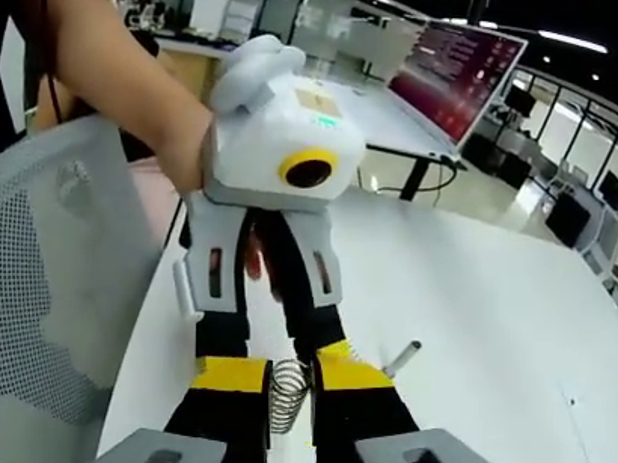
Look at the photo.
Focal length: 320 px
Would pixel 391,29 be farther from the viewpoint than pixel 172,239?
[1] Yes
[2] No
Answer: 1
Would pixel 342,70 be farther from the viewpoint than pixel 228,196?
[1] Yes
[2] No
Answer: 1
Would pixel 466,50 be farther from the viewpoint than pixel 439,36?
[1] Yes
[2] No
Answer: 2
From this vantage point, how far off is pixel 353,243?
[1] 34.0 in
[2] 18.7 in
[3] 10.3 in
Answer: 2
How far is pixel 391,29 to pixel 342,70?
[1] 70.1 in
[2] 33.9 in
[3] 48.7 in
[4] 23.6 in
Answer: 3
